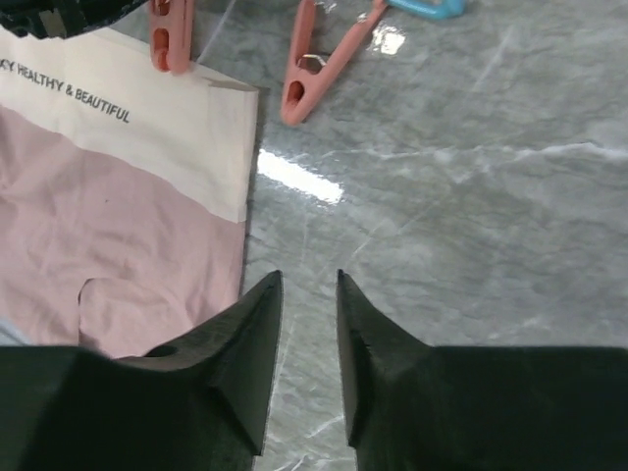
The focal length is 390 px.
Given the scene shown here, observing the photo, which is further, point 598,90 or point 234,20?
point 234,20

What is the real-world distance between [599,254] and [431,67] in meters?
0.117

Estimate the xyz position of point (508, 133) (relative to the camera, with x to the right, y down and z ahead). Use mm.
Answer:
(86, -46, 176)

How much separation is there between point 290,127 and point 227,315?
0.454 ft

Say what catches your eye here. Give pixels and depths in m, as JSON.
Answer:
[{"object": "cream waistband", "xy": [127, 136], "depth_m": 0.251}]

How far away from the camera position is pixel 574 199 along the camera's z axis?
174 millimetres

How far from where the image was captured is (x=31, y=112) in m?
0.276

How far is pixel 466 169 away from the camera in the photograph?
18.6 cm

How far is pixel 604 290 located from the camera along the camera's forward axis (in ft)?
0.590

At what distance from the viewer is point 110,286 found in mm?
304

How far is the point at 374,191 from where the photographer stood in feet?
0.676

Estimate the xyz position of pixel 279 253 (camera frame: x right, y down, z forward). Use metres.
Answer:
(-0.026, 0.012, 0.239)

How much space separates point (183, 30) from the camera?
21.2 centimetres

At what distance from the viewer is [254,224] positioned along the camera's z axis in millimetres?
239

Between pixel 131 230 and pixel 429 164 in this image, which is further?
pixel 131 230

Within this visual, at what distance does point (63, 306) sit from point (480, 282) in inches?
13.05

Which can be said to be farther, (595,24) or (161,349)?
(595,24)

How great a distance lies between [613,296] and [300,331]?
16.9 centimetres
